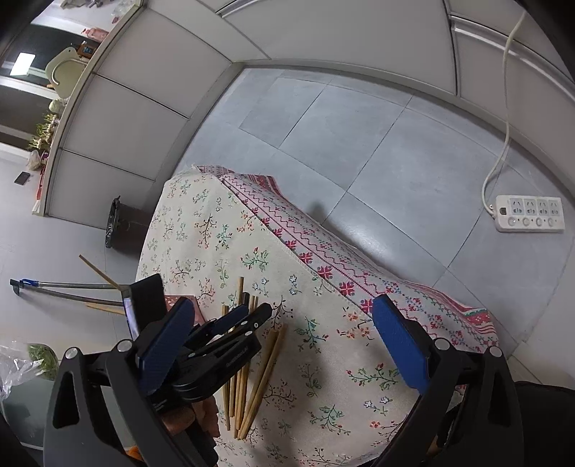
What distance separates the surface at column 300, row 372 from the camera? I'd say 8.8 in.
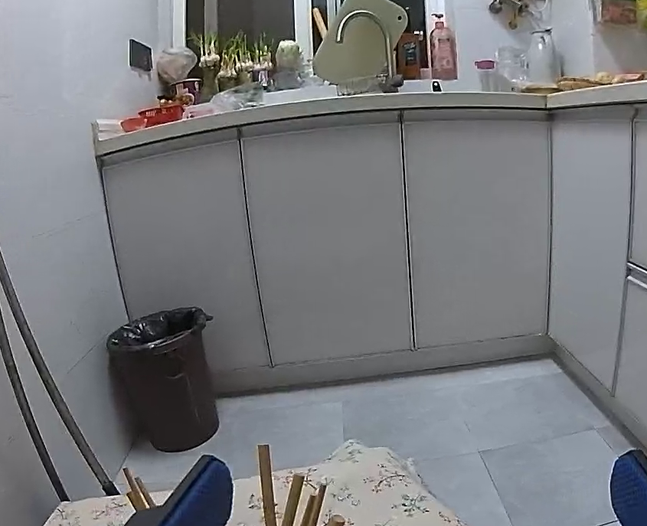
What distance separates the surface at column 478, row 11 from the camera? I'd say 60.5 in.
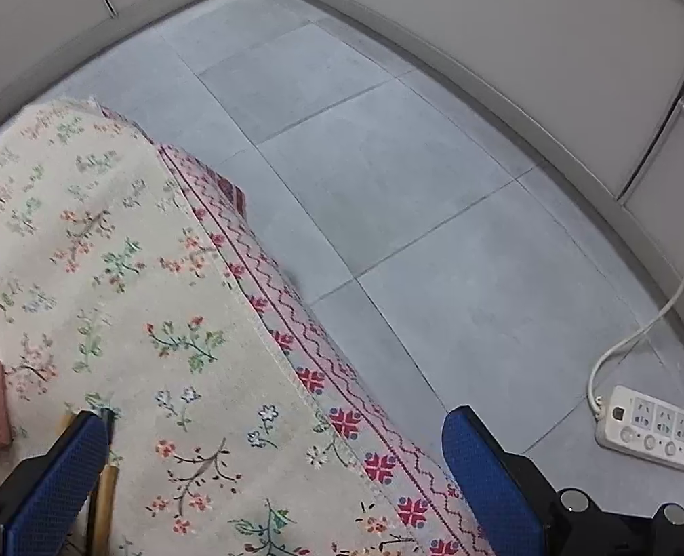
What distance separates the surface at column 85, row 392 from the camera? I'd say 8.6 in.
